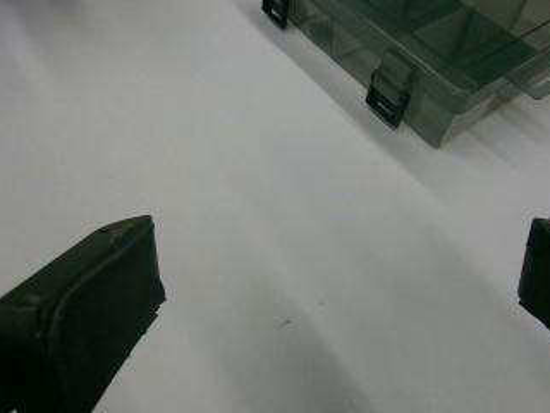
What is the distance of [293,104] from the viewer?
0.236 metres

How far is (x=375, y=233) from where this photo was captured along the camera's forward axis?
0.618 ft

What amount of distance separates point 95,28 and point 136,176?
0.144 m

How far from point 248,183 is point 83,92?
0.132 meters

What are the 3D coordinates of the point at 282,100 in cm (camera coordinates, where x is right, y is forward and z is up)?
(0.6, 23.8, 6.7)

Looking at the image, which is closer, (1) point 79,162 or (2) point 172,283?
(2) point 172,283

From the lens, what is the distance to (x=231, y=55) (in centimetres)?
26.2

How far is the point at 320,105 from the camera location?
0.768 ft

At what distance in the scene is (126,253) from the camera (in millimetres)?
76

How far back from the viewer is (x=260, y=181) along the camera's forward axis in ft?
0.683

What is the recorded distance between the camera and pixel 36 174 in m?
0.220

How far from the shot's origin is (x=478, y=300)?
0.167 metres

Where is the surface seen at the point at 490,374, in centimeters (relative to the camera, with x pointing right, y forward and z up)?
(9.2, 15.2, -7.2)

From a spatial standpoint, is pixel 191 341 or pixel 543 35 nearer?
pixel 191 341

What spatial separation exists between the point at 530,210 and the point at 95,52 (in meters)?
0.295

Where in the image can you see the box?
[449,52]

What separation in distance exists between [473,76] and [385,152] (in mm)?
59

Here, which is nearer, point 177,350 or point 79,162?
point 177,350
